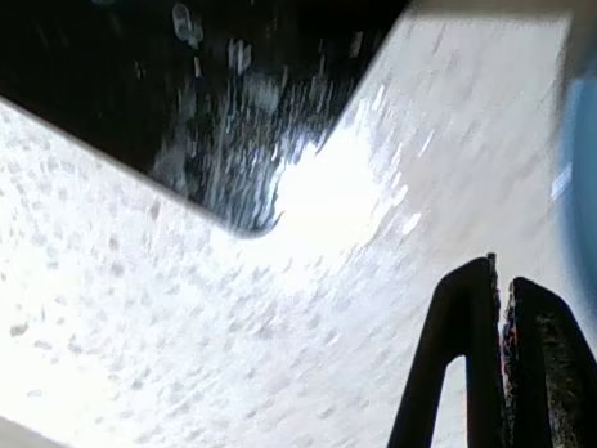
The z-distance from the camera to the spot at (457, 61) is 234 mm.
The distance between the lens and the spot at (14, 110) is 248 mm.
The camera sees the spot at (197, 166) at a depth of 246 mm.
